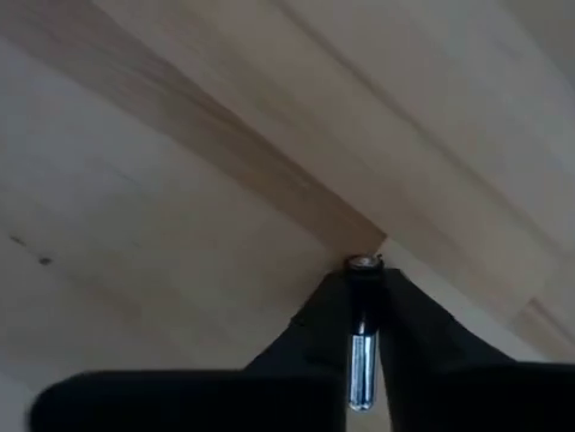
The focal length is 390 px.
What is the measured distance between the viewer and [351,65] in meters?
0.090

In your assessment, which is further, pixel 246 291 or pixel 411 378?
pixel 246 291

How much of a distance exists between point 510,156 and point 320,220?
5.2cm

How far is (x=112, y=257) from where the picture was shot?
97mm

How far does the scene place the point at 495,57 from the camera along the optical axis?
9.1 centimetres

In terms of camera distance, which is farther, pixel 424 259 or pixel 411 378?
pixel 424 259

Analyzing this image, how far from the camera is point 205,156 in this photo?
0.304 ft

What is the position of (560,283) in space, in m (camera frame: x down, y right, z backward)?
(0.020, 0.079, -0.106)

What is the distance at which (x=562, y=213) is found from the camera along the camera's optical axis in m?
0.101

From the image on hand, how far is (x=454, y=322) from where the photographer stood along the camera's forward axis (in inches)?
2.76

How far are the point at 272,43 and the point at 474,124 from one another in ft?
0.174

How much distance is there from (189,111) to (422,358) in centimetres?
7.0

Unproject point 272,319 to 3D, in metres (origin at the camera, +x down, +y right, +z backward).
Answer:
(0.027, -0.004, -0.104)

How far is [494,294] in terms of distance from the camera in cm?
10.6

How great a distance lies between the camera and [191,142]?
9.2cm

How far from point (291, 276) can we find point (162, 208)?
3.6cm

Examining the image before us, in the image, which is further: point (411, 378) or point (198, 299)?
point (198, 299)
